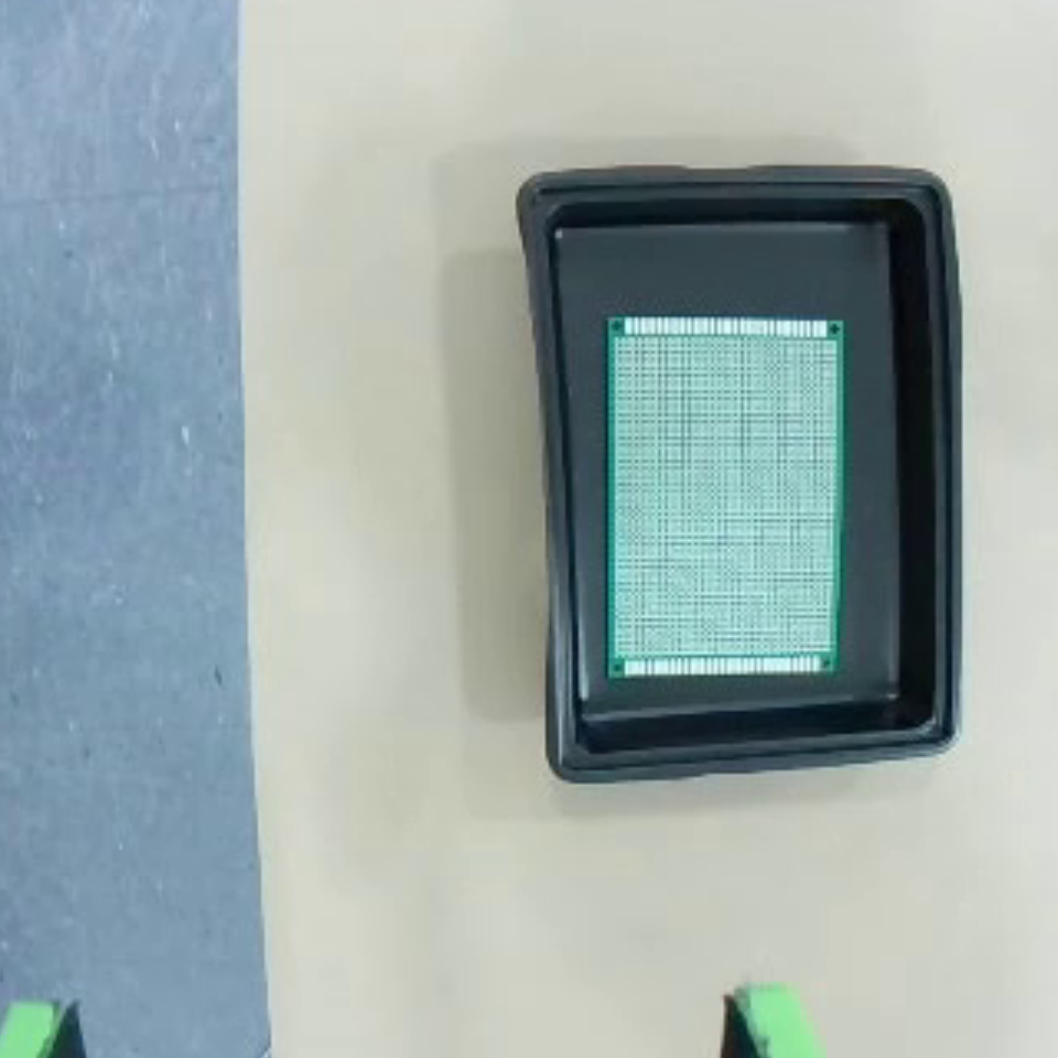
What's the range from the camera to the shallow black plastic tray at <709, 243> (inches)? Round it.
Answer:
14
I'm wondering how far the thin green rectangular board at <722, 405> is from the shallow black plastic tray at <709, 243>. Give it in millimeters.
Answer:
54
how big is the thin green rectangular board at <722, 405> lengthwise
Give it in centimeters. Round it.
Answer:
12
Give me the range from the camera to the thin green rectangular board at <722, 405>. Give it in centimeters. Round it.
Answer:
38
